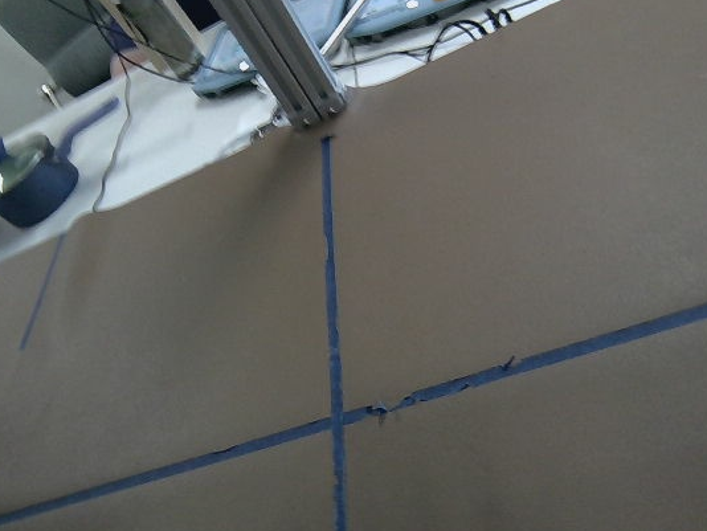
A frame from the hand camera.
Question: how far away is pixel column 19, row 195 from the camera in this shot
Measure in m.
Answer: Close to 1.080 m.

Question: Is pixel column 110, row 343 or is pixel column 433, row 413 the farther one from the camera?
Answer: Pixel column 110, row 343, by depth.

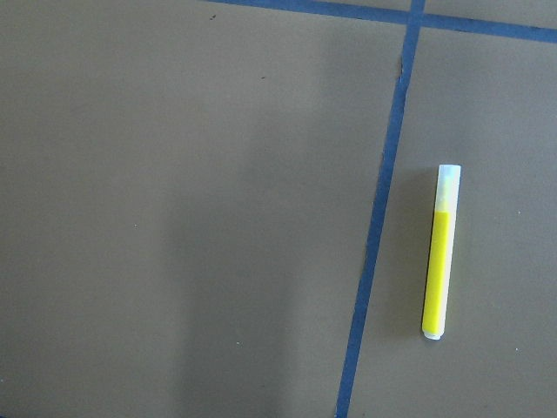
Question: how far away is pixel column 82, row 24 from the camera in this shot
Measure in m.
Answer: Close to 0.343 m.

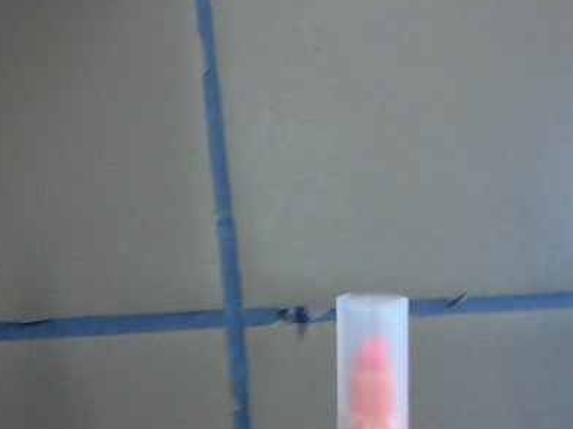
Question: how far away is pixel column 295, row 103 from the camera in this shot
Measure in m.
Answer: Close to 0.402 m.

